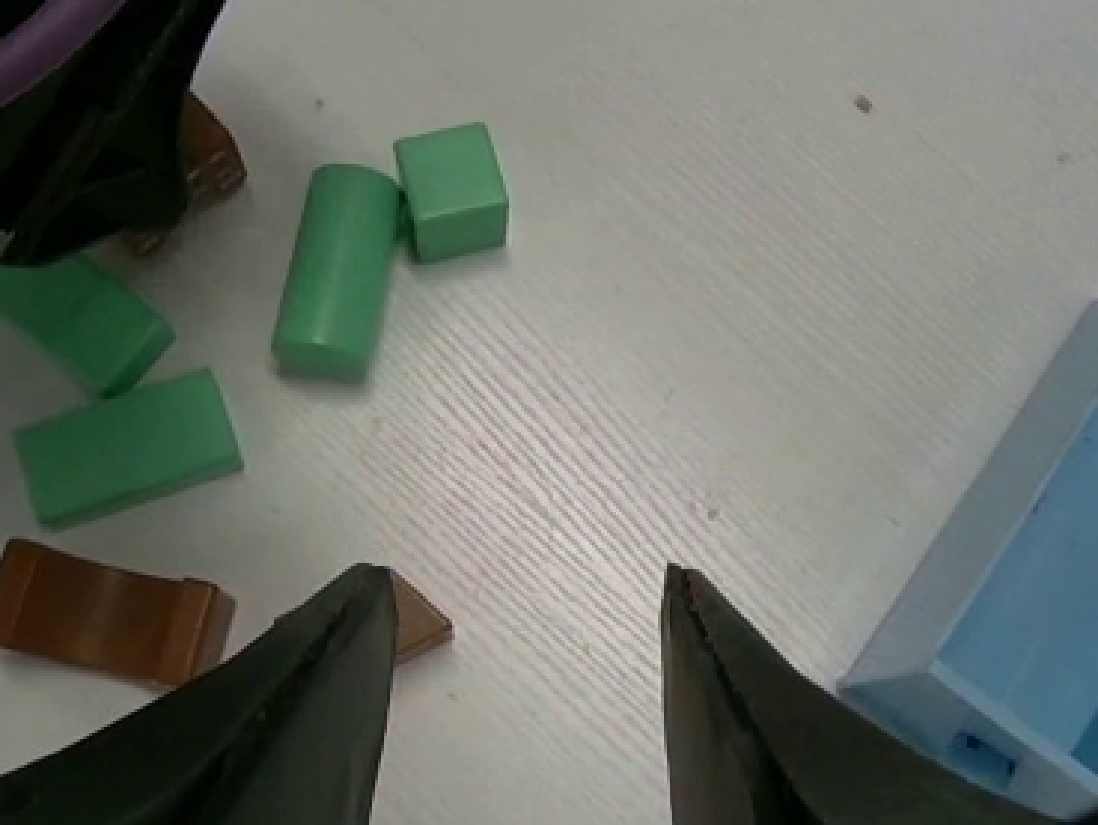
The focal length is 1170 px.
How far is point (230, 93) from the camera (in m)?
0.388
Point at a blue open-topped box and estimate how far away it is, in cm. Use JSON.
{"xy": [1087, 626], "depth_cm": 36.8}
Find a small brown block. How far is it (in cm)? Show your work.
Pixel: (69, 612)
Edges: (94, 672), (117, 570)
Apparent span = sqrt((117 - 94)^2 + (672 - 570)^2) = 105 px
Real span ≈ 2.9 cm
Depth = focal length * real span / apparent span = 1170 * 2.9 / 105 = 32.3 cm
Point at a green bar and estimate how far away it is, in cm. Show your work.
Pixel: (325, 332)
Edges: (316, 377), (366, 169)
Apparent span = sqrt((366 - 316)^2 + (377 - 169)^2) = 214 px
Real span ≈ 6.5 cm
Depth = focal length * real span / apparent span = 1170 * 6.5 / 214 = 35.5 cm
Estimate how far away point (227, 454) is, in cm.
34.4
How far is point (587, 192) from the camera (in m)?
0.391
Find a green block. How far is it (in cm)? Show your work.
Pixel: (153, 442)
Edges: (28, 483), (228, 417)
Apparent span = sqrt((228 - 28)^2 + (483 - 417)^2) = 211 px
Real span ≈ 6.0 cm
Depth = focal length * real span / apparent span = 1170 * 6.0 / 211 = 33.3 cm
